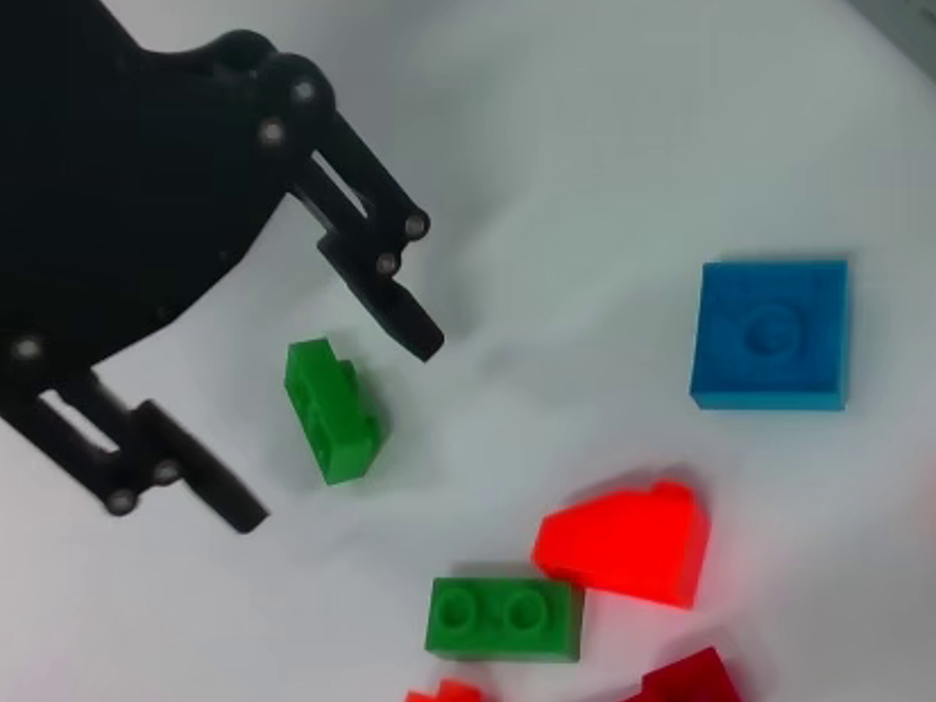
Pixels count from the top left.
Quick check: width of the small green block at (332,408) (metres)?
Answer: roughly 0.016 metres
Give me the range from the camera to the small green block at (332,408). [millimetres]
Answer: Close to 318 millimetres.
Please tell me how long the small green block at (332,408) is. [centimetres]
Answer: I'd put the small green block at (332,408) at 3.5 centimetres.
